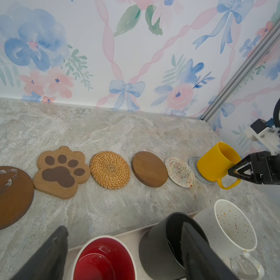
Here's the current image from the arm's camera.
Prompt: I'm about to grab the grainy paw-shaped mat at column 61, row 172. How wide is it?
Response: about 4.4 inches

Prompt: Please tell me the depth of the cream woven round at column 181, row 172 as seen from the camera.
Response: about 18.9 inches

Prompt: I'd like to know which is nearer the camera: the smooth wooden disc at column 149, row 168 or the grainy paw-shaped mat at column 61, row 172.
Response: the grainy paw-shaped mat

